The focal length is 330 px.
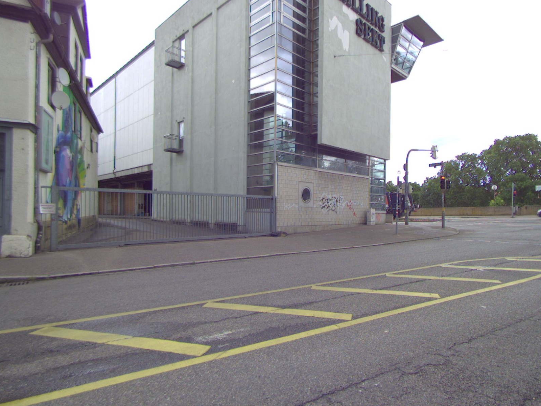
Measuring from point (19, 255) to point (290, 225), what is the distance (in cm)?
1215

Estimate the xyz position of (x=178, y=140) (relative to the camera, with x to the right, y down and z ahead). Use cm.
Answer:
(-690, -451, 2506)

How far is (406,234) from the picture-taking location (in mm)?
16250

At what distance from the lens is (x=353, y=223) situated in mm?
21850

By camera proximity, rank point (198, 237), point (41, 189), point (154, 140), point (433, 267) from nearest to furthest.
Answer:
point (433, 267)
point (41, 189)
point (198, 237)
point (154, 140)

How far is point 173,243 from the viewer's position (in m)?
12.4

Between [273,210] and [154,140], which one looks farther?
[154,140]

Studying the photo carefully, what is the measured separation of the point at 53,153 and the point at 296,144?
12.3m

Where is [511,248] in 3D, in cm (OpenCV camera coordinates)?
(774, 139, 1052)

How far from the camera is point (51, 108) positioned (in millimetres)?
12452

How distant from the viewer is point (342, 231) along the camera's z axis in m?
17.3

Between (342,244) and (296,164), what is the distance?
6855 millimetres

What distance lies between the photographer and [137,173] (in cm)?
3759

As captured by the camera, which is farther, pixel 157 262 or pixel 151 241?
pixel 151 241

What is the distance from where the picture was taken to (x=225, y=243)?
1276 centimetres

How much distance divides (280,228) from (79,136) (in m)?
11.8

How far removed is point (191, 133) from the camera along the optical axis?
2348cm

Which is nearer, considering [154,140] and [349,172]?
[349,172]

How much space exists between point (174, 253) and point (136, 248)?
1.63m

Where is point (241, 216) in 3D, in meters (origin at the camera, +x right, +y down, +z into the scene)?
(-1.64, 0.71, 19.09)

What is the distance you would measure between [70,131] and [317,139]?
40.3ft

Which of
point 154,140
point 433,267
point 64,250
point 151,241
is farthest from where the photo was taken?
point 154,140

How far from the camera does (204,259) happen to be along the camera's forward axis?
31.8ft
